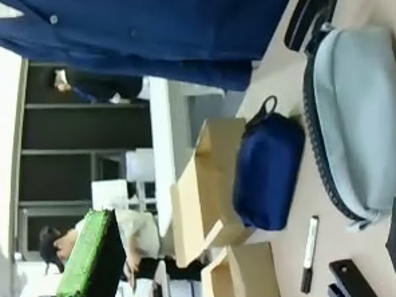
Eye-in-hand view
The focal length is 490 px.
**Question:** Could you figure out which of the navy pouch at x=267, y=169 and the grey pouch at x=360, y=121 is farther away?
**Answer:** the navy pouch

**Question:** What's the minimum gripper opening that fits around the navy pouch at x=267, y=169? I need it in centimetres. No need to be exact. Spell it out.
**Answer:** ten centimetres

